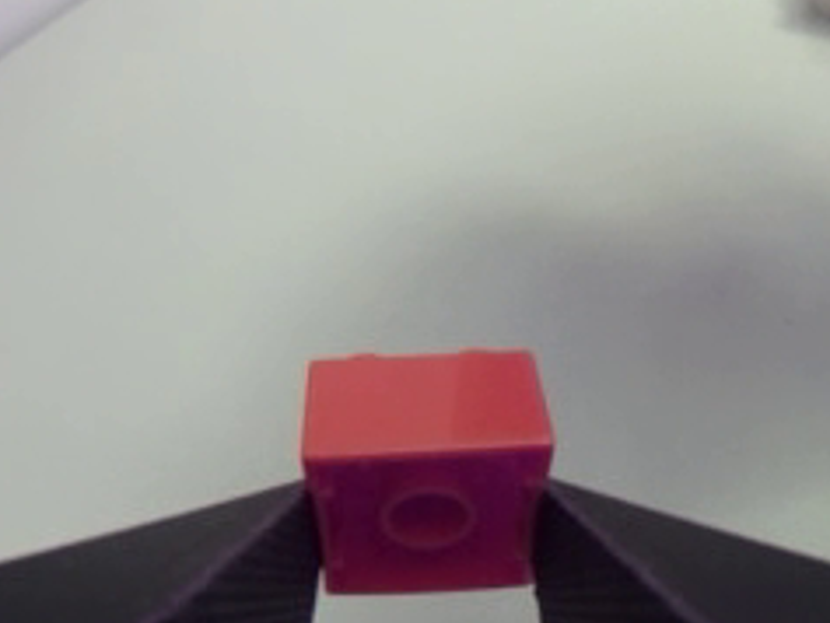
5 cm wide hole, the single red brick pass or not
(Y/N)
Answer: Y
